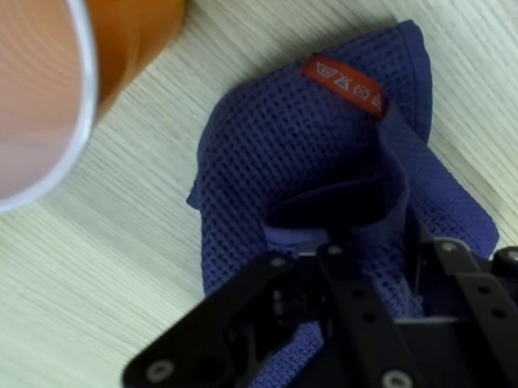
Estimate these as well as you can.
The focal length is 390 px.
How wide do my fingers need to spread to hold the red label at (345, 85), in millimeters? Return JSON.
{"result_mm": 12}

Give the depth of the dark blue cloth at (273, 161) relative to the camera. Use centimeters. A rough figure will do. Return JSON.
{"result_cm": 18}

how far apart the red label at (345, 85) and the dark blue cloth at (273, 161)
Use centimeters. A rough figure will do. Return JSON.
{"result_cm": 5}

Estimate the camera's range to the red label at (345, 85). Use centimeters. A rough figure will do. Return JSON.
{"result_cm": 16}

